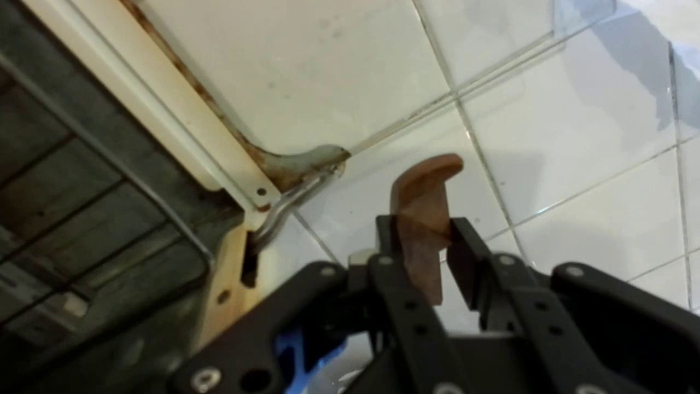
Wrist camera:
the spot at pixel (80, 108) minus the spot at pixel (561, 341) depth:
0.083 m
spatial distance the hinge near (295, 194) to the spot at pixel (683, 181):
0.260 m
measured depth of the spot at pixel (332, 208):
0.242 m
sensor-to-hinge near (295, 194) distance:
0.188 m
